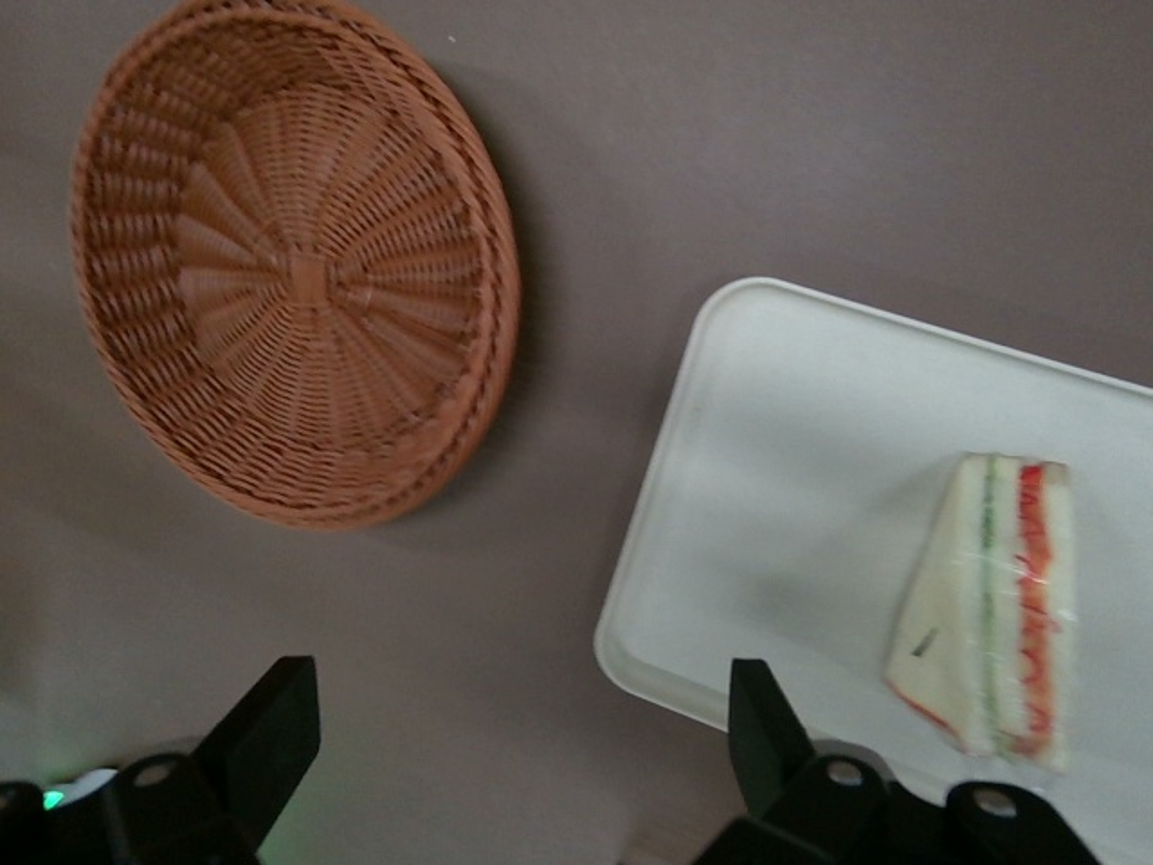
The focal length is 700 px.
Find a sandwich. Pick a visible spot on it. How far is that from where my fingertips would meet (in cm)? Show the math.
Where the fingertips would meet: pixel (529, 665), depth ≈ 16.3 cm
Sandwich: pixel (995, 604), depth ≈ 31.7 cm
Forward = object depth - fingertip depth = 31.7 - 16.3 = 15.4 cm
Right of the fingertips ≈ 20.1 cm
Down from the fingertips ≈ 2.2 cm
Distance = √(forward² + right² + down²) = √(15.4² + 20.1² + 2.2²) = 25.4 cm
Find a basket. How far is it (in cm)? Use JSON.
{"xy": [298, 271], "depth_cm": 42.6}
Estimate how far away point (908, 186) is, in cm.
33.9
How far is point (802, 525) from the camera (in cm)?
39.3
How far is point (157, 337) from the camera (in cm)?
45.1
